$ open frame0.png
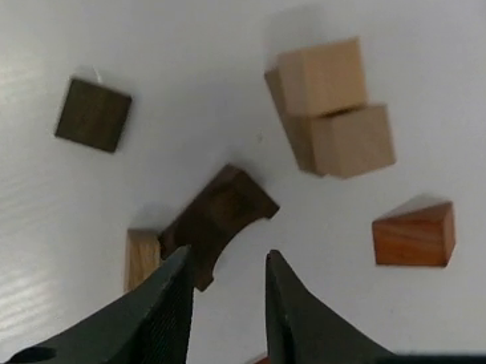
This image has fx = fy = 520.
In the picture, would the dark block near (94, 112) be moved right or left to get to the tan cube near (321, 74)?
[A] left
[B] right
[B]
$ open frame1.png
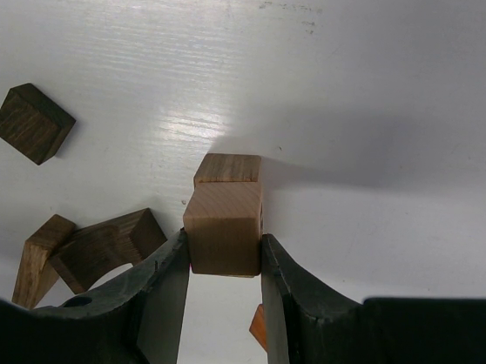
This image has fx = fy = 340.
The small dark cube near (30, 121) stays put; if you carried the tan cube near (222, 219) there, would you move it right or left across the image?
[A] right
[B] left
[B]
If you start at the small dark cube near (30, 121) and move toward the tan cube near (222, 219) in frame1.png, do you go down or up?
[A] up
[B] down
[B]
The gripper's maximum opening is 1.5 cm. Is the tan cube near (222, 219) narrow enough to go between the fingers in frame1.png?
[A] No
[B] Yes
[A]
